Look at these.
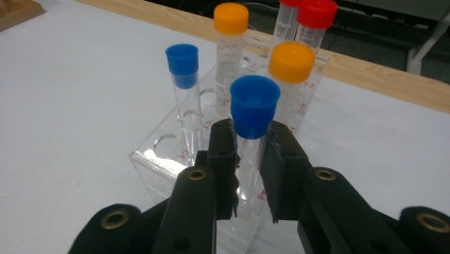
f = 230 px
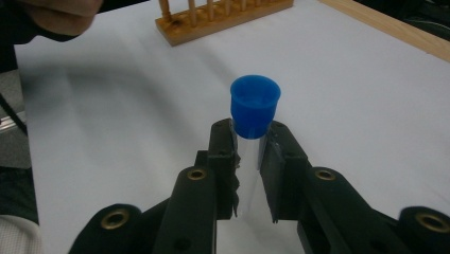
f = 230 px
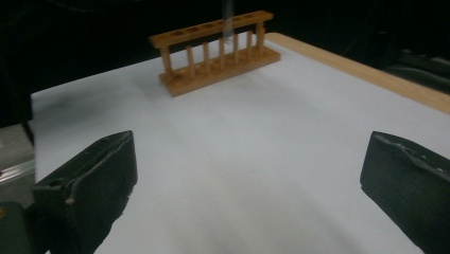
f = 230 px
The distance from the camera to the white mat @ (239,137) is 31.0 cm.
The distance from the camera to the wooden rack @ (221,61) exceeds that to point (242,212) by 19.6 cm.
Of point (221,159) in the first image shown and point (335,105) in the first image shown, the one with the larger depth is point (335,105) in the first image shown.
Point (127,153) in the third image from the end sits 21.2 cm from the camera.
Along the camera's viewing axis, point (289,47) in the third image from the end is 11.1 cm out.
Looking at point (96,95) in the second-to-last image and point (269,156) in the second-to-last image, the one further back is point (96,95) in the second-to-last image.
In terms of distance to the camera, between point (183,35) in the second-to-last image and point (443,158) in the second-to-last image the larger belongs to point (183,35) in the second-to-last image.
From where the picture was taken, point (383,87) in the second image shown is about 28.7 cm away.
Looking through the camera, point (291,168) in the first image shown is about 7.4 cm away.
